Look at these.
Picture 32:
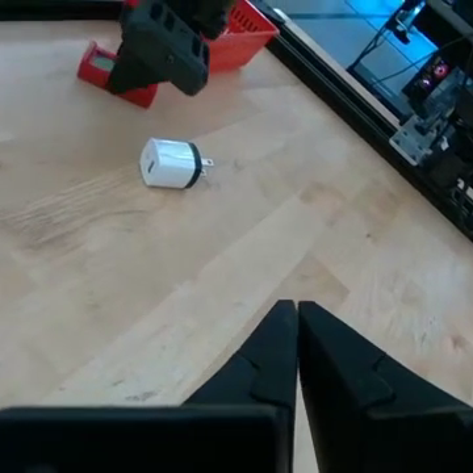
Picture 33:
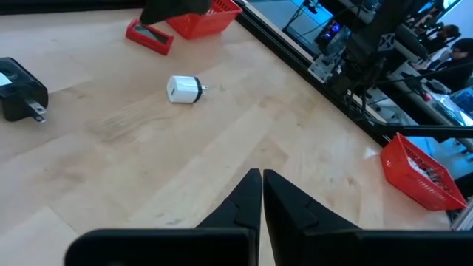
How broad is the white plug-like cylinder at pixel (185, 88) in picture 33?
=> Approximately 4.5 cm
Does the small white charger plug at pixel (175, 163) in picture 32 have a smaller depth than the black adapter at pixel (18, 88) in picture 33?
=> No
